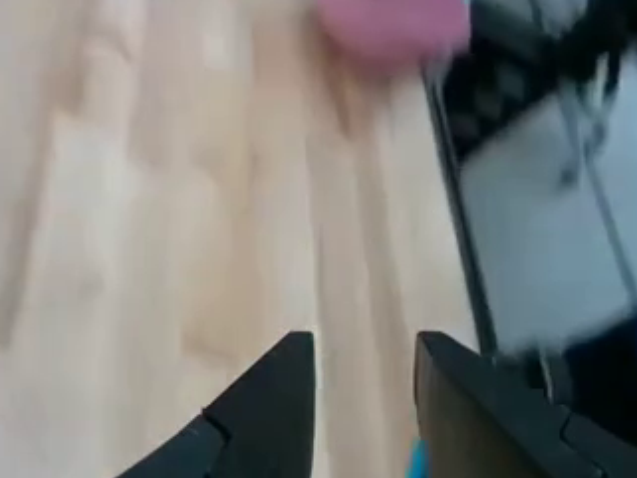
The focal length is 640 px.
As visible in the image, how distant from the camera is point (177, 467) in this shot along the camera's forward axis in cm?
6.2

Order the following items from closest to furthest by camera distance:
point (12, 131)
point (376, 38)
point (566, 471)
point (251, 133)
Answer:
point (566, 471), point (12, 131), point (251, 133), point (376, 38)

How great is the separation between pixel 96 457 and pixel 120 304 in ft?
0.271

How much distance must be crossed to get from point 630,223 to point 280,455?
276.1 cm

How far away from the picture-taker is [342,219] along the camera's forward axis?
477 millimetres

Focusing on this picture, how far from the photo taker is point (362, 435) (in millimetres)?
392

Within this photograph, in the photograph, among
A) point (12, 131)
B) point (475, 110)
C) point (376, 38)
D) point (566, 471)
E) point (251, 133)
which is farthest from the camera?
point (475, 110)

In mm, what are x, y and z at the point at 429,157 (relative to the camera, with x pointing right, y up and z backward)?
(99, 72, -575)

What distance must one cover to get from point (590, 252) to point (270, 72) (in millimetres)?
2040

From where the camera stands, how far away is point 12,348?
310 mm

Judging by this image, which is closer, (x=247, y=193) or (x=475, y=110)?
(x=247, y=193)

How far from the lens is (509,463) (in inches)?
2.73

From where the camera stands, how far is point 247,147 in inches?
18.20

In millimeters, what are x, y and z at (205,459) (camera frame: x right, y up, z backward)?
(-11, -22, -63)

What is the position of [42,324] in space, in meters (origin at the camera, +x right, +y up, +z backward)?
(-0.140, -0.043, -0.324)

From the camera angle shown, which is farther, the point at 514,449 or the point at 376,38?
the point at 376,38

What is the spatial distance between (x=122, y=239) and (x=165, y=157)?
72 mm

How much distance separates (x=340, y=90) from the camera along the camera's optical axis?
55.5 cm

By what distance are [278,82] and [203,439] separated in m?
0.473

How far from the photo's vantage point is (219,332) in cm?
37.5

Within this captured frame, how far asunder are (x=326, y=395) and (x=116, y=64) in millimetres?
262

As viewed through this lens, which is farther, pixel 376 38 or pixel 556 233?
pixel 556 233

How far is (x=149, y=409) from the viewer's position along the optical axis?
1.085 feet
